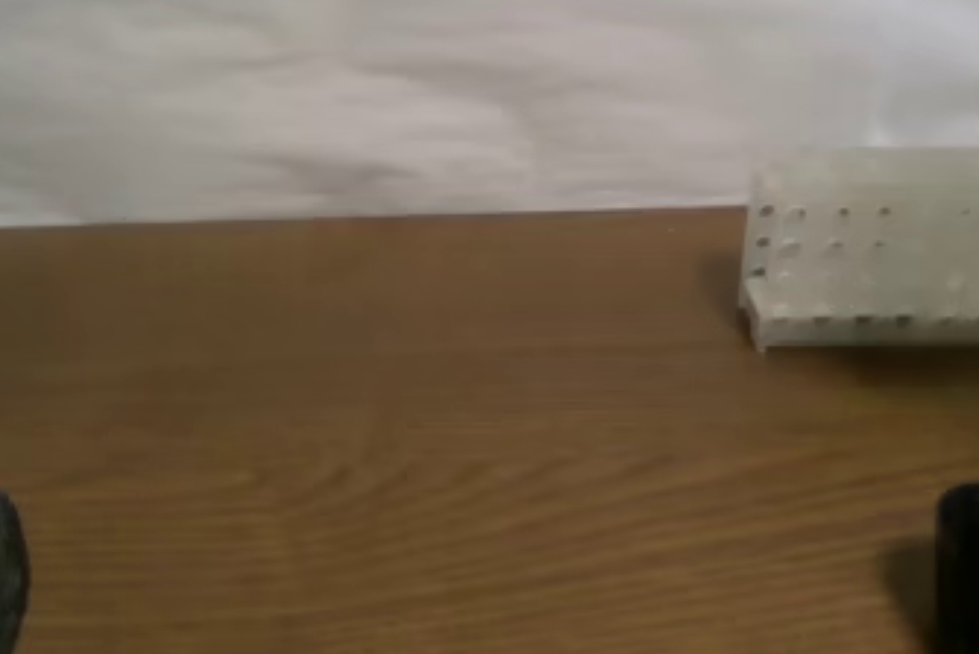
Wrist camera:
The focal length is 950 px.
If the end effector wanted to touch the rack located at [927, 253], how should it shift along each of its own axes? 20.5 centimeters to the right / 16.6 centimeters down / 36.3 centimeters forward.
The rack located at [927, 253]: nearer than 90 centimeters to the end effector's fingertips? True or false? True.
